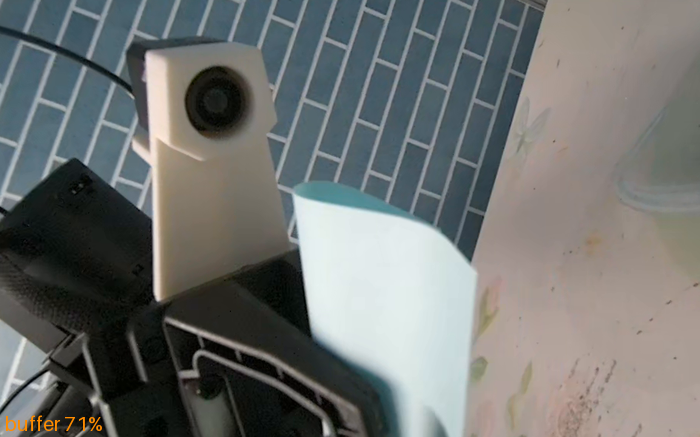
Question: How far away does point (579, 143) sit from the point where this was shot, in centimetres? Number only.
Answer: 46.1

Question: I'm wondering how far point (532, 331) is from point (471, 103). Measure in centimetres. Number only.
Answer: 39.5

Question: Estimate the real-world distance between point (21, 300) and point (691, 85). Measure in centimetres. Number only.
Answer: 42.0

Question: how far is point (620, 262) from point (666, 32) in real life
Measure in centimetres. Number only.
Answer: 18.1

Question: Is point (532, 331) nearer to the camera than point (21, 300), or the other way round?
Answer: point (21, 300)

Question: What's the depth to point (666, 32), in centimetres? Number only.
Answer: 36.9

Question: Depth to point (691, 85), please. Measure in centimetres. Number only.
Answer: 32.6

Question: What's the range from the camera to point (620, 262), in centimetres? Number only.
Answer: 35.4

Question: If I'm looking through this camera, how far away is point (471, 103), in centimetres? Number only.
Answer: 74.7

